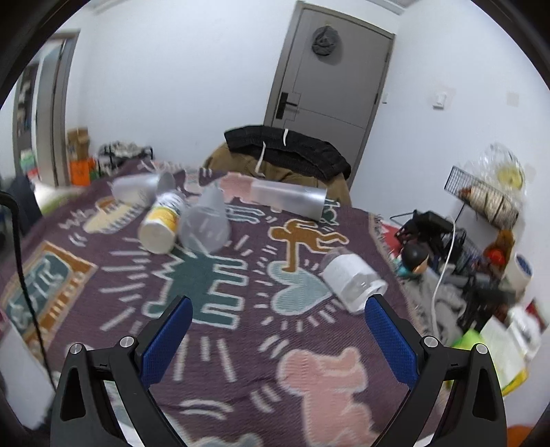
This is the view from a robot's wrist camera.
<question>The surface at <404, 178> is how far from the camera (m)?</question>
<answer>roughly 1.035 metres</answer>
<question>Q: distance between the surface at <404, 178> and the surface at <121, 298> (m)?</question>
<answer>roughly 1.309 metres</answer>
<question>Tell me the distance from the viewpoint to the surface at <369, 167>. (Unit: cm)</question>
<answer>roughly 150.7 centimetres</answer>
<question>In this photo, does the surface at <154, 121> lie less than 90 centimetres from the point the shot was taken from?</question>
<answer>no</answer>
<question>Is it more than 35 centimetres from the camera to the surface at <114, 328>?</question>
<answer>no</answer>
